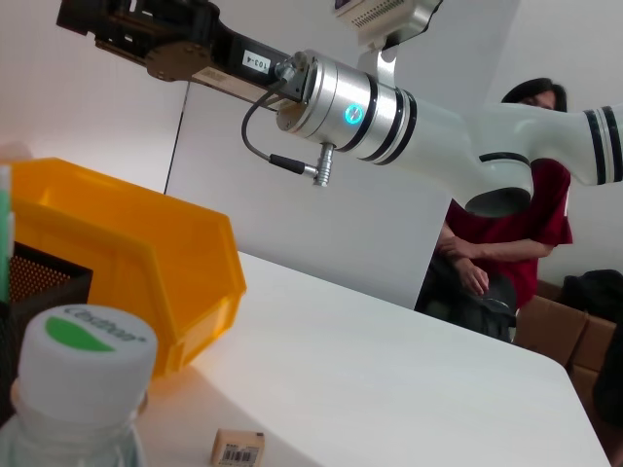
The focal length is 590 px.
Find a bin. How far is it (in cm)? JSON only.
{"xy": [147, 264], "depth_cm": 41.2}
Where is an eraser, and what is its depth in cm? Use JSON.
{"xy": [238, 449], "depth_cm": 39.3}
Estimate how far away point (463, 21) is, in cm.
76.6
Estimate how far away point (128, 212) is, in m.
0.554
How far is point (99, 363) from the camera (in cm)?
13.8
